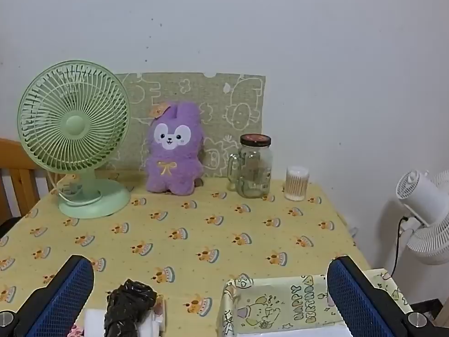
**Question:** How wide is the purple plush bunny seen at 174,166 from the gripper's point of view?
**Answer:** Around 0.119 meters across.

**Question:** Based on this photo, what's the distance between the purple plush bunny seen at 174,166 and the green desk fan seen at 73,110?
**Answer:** They're about 0.278 meters apart.

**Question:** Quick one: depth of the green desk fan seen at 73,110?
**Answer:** The camera is 0.435 meters from the green desk fan seen at 73,110.

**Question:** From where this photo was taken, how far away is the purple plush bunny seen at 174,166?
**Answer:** Roughly 0.648 meters from the viewpoint.

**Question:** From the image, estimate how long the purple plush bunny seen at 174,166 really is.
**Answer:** close to 0.221 meters

